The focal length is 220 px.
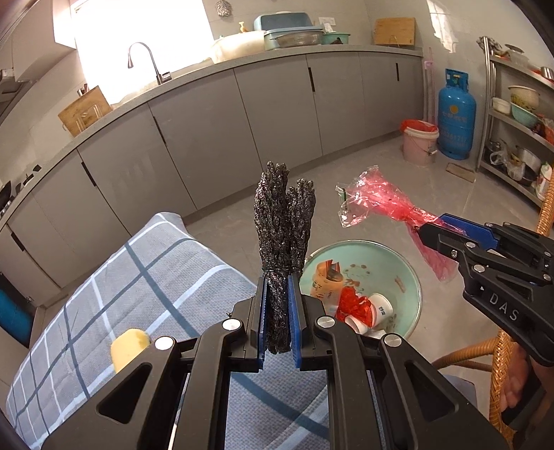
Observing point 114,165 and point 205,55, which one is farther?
point 205,55

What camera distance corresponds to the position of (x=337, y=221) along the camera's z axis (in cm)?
98.9

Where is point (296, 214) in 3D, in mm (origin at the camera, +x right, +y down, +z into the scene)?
(12, -7, 136)

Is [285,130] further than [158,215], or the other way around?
[285,130]

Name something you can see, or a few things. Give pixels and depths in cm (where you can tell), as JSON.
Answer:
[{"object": "blue gas cylinder", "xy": [455, 119]}, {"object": "pale green basin", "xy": [391, 257], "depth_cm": 35.8}, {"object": "bucket", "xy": [417, 142], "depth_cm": 106.2}, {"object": "grey plaid cloth", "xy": [142, 278], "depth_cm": 28.9}, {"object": "yellow sponge", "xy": [128, 347], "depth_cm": 17.4}, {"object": "red bag", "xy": [380, 204], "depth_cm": 16.4}]

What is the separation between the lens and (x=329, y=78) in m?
1.018

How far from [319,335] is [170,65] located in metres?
1.643

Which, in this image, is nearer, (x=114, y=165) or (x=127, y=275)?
(x=127, y=275)

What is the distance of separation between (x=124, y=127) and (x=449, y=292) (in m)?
1.506

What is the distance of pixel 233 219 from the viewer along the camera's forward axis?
1.159 m

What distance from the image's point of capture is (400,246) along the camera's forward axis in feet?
2.638

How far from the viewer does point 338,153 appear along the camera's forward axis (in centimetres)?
136.3

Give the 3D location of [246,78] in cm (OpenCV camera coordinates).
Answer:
(-14.1, -69.5, 87.0)

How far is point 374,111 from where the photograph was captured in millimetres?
1273

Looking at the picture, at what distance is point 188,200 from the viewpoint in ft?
3.614

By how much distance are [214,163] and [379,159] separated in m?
1.045

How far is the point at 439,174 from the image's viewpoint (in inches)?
42.49

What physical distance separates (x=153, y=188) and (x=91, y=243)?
53.6 centimetres
